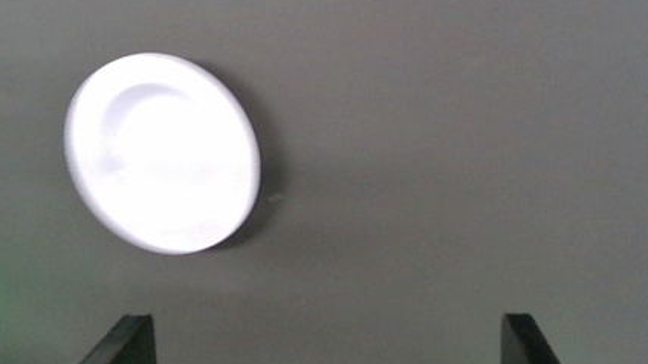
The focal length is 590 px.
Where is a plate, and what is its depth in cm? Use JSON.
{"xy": [162, 153], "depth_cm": 64.6}
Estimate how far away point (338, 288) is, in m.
0.651
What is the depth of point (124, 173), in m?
0.659
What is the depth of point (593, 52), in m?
0.525
